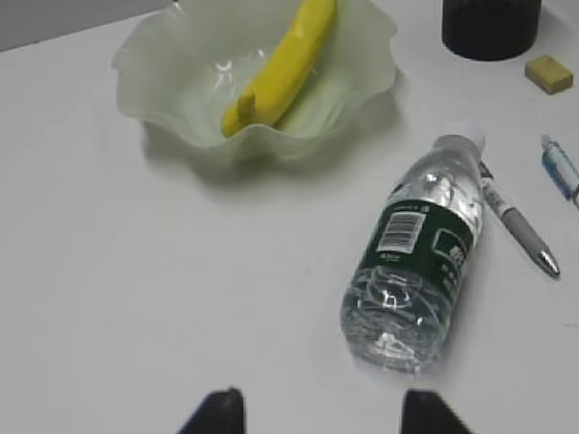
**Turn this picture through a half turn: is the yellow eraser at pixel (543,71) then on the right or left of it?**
Left.

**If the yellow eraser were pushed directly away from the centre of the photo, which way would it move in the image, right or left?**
Right.

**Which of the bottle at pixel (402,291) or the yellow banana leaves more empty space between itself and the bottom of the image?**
The yellow banana.

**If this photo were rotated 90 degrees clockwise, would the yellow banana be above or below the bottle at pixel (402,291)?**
Above.

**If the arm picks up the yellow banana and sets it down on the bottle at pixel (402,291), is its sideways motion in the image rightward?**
Yes.

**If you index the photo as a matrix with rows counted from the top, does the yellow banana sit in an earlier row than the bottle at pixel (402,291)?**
Yes.

